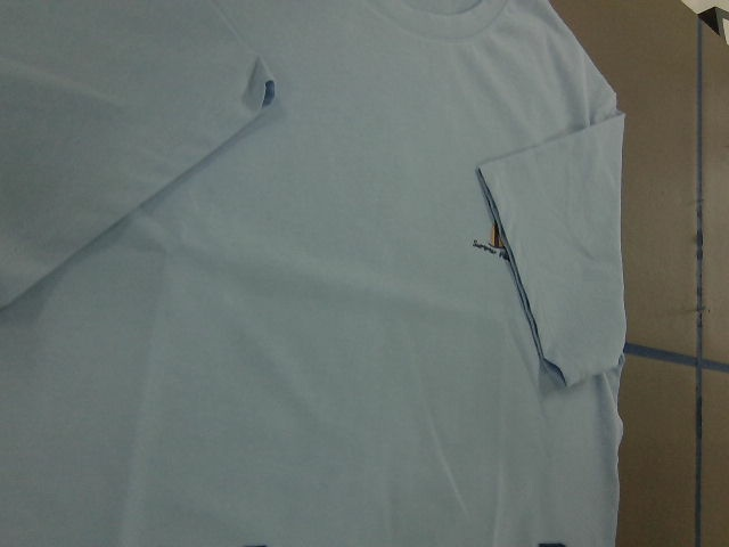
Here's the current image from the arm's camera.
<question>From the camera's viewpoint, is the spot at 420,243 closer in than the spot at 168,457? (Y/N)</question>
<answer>N</answer>
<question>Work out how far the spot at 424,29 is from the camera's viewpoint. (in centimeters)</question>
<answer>35.6</answer>
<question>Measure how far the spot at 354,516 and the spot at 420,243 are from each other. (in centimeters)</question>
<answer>16.5</answer>
